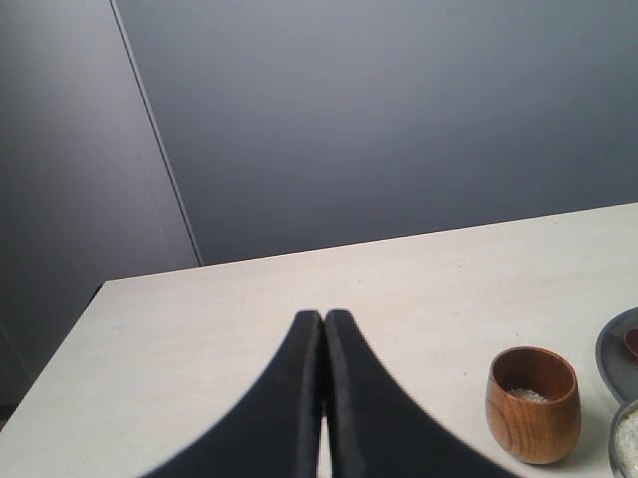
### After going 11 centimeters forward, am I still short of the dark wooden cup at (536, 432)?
yep

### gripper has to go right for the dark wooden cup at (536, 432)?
yep

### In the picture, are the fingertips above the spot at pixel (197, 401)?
yep

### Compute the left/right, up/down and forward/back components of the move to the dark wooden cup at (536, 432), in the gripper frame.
16.9 centimeters right; 22.1 centimeters down; 20.2 centimeters forward

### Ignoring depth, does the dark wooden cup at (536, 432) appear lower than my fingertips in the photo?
yep

